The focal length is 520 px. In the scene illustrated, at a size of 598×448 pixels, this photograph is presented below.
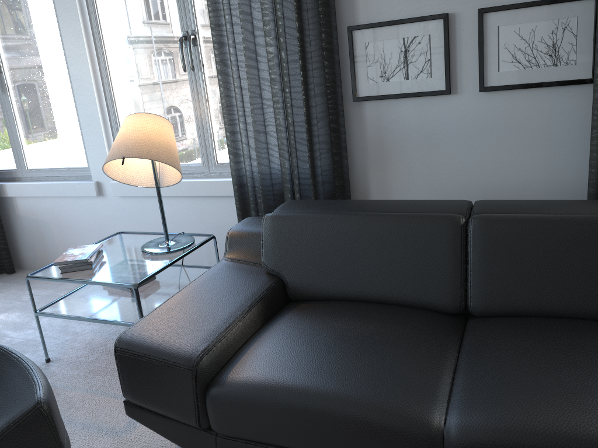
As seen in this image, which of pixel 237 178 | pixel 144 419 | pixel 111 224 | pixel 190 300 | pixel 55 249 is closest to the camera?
pixel 144 419

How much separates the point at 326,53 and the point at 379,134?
43 centimetres

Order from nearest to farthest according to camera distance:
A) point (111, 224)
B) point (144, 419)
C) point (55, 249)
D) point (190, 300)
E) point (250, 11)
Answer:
1. point (144, 419)
2. point (190, 300)
3. point (250, 11)
4. point (111, 224)
5. point (55, 249)

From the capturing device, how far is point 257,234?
80.1 inches

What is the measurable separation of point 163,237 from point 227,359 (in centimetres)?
107

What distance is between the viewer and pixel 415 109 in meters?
2.26

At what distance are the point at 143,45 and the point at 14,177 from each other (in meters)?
1.37

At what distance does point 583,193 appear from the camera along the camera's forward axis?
210 cm

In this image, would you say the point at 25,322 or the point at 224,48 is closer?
the point at 224,48

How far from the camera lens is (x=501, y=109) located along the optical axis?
213 centimetres

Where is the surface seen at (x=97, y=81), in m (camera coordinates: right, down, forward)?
(-1.14, -0.69, 2.92)

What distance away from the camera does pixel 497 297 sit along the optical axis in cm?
159

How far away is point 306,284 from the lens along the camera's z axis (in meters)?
1.84

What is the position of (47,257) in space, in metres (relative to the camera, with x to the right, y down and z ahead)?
(-1.67, 0.36, 3.43)

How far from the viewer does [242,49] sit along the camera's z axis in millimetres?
2395

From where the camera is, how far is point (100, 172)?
3051mm

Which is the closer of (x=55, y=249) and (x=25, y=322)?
(x=25, y=322)

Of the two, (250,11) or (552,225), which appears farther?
(250,11)

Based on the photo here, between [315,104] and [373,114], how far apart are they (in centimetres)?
27

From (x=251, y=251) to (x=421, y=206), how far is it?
668 millimetres

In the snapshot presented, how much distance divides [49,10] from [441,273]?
2.62 m

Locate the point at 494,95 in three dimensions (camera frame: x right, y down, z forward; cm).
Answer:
(81, -44, 213)

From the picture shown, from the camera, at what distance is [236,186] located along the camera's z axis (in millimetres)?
2580
